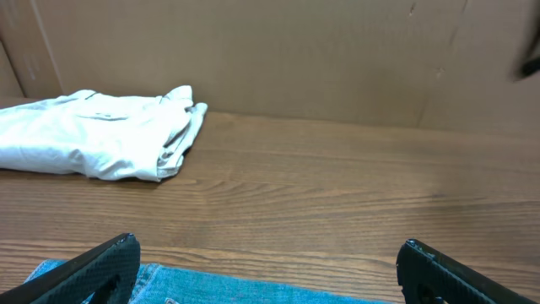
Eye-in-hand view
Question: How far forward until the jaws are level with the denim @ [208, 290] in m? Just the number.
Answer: 0.095

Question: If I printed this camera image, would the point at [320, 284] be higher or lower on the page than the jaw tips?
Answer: lower

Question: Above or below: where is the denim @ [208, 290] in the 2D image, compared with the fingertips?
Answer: below

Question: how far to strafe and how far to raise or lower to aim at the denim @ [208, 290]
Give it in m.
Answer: left 0.055, then down 0.146

